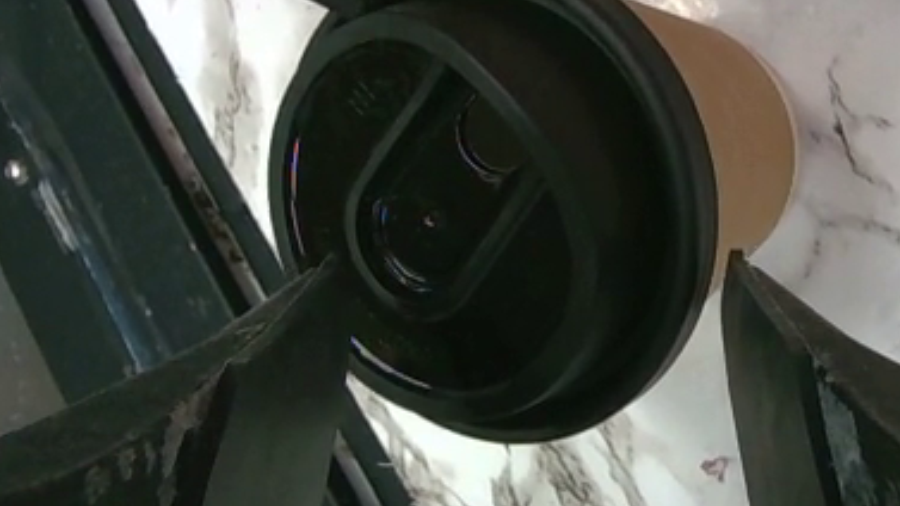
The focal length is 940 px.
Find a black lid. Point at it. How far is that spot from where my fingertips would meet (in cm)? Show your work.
Where the fingertips would meet: at (534, 291), depth ≈ 14.9 cm
Black lid: at (488, 137), depth ≈ 15.5 cm
Ahead = object depth − fingertip depth = 15.5 − 14.9 = 0.6 cm
Right of the fingertips ≈ -0.8 cm
Down from the fingertips ≈ -2.5 cm
Distance = √(ahead² + right² + down²) = √(0.6² + (-0.8)² + (-2.5)²) = 2.7 cm
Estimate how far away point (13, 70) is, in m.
0.41
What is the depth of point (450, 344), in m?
0.16
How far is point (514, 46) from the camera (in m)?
0.14
